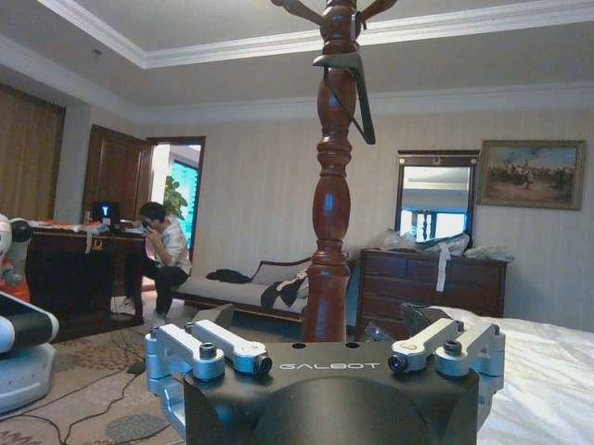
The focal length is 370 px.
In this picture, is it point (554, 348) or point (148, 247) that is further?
point (148, 247)

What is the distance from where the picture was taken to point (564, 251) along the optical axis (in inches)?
123.34

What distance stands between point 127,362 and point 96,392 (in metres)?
0.45

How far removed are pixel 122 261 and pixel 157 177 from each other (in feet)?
6.06

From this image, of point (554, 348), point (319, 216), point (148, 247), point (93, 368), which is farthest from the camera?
point (148, 247)

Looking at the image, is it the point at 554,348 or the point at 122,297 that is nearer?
the point at 554,348

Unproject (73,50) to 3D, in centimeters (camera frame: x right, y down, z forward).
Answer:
(-212.4, -168.0, 343.4)

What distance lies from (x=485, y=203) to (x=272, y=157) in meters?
2.27

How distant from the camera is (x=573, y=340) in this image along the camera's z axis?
129.8 centimetres

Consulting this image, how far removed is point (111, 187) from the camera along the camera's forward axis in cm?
432.5

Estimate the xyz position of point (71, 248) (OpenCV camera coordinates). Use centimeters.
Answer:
(-162.7, 15.4, 260.3)

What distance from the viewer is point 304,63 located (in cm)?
328.5

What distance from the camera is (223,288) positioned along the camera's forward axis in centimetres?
347.3

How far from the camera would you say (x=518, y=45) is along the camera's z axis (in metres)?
2.70

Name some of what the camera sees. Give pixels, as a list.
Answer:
- clothes hanger (357, 97)

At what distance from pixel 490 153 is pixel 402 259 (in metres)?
1.34

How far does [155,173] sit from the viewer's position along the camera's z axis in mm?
4873

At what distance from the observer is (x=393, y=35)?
2.78 m
